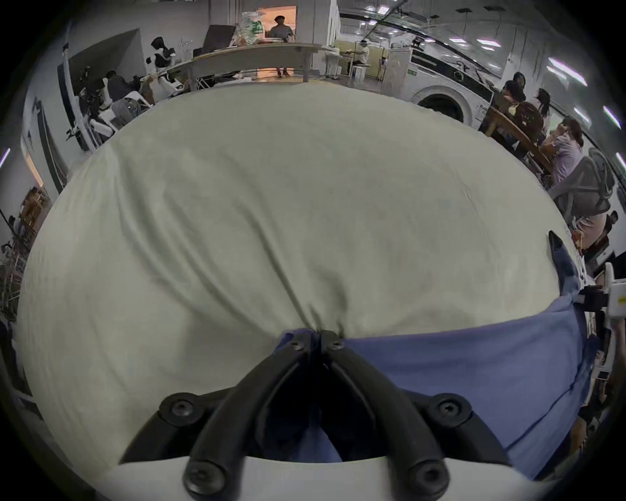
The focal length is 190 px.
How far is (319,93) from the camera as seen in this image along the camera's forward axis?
37.9 centimetres

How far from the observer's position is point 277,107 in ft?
0.913

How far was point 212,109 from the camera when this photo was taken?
28.8cm

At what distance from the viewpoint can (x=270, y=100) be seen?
0.308 meters

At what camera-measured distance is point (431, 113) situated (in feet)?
1.478

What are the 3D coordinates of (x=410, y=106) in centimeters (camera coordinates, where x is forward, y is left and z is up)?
(45.3, -33.4, 50.1)

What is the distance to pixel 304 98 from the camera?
0.330 meters

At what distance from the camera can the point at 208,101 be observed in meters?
0.340

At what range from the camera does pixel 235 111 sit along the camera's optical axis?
26.6 centimetres

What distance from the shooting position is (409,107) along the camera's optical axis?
43.4cm
